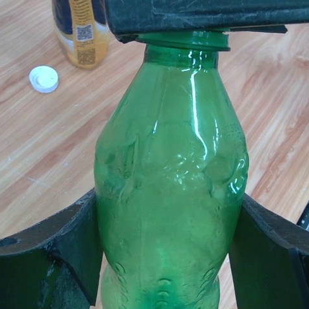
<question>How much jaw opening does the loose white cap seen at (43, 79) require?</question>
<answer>31 millimeters</answer>
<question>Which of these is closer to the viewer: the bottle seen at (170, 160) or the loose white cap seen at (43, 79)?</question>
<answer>the bottle</answer>
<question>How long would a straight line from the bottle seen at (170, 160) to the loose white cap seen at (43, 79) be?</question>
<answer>283 millimeters</answer>
